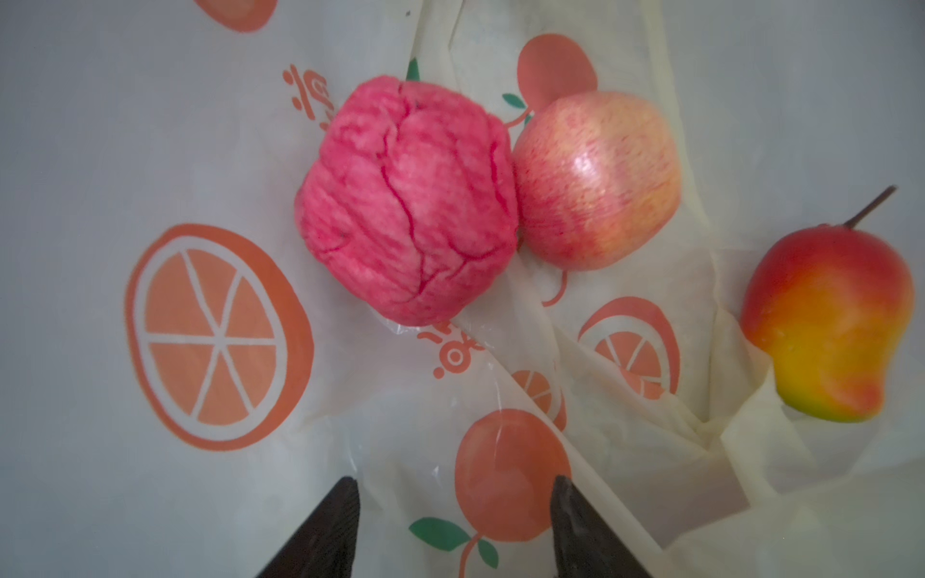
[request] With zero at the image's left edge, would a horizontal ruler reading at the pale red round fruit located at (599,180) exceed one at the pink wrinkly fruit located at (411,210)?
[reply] yes
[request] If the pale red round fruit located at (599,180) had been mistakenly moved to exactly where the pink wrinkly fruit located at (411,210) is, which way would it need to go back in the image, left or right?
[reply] right
